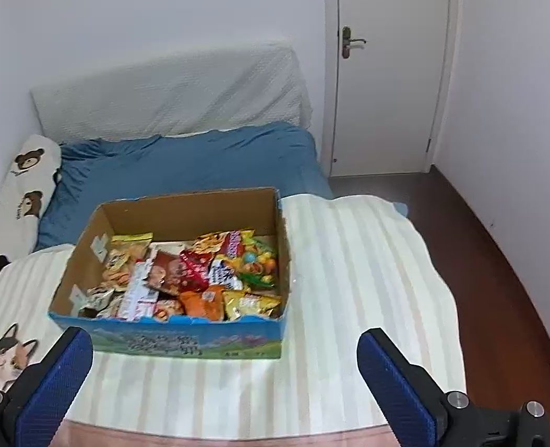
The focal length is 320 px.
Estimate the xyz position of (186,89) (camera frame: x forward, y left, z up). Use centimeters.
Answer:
(155.0, 46.8, 74.1)

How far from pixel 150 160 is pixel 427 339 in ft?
4.664

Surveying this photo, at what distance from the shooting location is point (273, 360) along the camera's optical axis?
43.2 centimetres

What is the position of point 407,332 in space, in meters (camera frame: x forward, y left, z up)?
(0.433, -0.211, -0.165)

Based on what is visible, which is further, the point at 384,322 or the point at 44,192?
the point at 44,192

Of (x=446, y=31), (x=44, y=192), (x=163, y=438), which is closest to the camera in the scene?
(x=163, y=438)

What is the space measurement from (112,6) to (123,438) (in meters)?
1.745

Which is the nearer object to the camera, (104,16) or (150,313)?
(150,313)

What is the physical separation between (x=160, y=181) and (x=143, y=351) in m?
1.009

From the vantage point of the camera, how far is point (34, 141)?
1163mm

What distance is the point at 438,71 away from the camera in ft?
5.620

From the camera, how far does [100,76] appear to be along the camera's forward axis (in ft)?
4.444

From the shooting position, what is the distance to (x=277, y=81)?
1.627 metres

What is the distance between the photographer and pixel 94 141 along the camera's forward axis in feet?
4.877

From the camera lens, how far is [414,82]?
1766mm

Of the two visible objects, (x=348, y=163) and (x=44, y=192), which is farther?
(x=348, y=163)

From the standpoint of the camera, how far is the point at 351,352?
42.7cm

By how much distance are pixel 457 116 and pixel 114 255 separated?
91.25 inches

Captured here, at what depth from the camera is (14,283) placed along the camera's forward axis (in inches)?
21.13

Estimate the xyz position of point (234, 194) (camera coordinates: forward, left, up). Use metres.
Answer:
(0.577, 0.076, 0.054)

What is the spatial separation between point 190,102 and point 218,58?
0.304m

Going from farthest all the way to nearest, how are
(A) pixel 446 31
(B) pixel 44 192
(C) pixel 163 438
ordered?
1. (A) pixel 446 31
2. (B) pixel 44 192
3. (C) pixel 163 438

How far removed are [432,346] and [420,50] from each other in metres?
1.886
